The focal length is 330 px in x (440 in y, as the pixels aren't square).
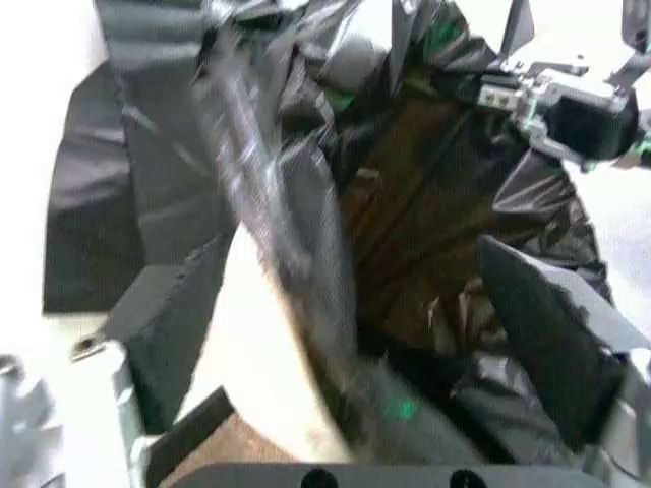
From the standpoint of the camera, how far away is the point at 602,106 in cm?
21.9

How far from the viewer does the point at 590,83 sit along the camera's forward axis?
0.736 ft

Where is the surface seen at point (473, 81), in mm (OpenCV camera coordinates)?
(113, -94, 248)

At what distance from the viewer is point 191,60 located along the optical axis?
28.0 centimetres

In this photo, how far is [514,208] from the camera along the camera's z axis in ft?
0.87

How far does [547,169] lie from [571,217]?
1.24 inches

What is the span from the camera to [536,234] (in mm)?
258

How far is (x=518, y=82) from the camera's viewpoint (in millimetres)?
242

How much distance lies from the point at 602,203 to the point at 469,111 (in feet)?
1.39

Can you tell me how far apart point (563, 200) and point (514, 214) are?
0.03m

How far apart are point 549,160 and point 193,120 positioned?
293 mm

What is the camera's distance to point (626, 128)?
0.22 metres

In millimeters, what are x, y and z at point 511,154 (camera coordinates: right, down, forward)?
(150, -57, 264)

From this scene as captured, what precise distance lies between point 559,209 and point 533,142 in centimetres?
4.4

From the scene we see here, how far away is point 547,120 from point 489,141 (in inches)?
1.59

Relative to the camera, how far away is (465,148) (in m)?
0.27

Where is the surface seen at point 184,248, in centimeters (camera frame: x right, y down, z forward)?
(-13.1, 0.1, 30.9)

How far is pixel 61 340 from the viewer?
275 mm
